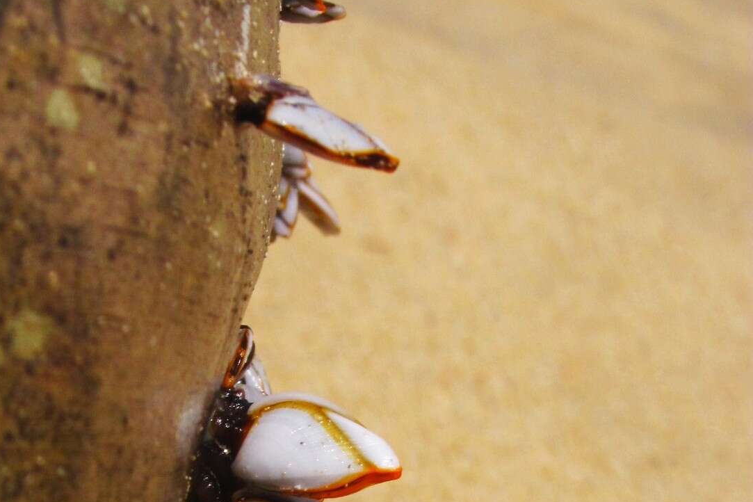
Q1. How far is the orange-rimmed barnacle shell at 308,124 from where the picture was taken?
a. 0.11 metres b. 0.22 metres
A1. b. 0.22 metres

Q2. How far is point 80,485 from where the picture was taken?
a. 0.21 metres b. 0.42 metres
A2. a. 0.21 metres

Q3. How far is point 254,474 from where the picture was taken?
a. 0.06 metres b. 0.23 metres c. 0.12 metres
A3. b. 0.23 metres

